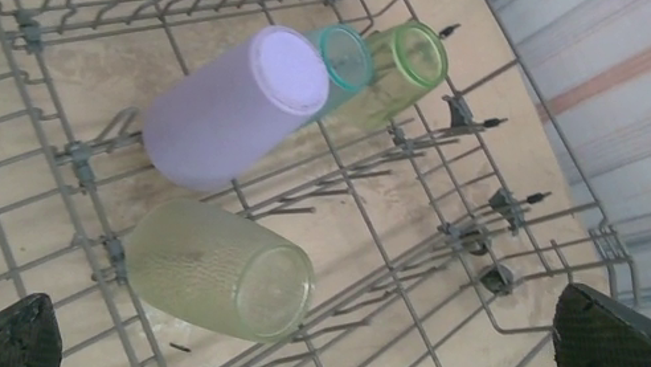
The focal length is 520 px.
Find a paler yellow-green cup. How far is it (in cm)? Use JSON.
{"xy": [216, 272], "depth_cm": 28.7}
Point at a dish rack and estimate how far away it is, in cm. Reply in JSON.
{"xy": [78, 166], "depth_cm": 38.4}
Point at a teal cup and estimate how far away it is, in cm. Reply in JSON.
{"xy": [346, 58], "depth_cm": 39.2}
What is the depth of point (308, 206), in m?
0.492
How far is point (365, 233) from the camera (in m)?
0.512
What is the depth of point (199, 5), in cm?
51.4
